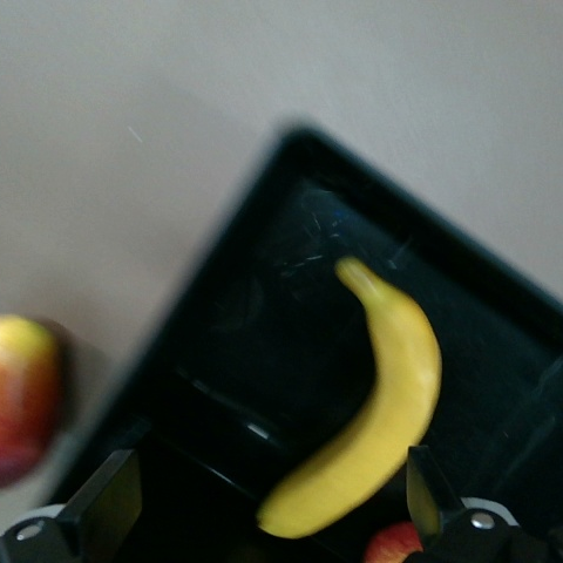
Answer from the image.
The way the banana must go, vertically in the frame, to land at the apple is down.
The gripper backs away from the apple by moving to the left.
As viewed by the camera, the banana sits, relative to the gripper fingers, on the right.
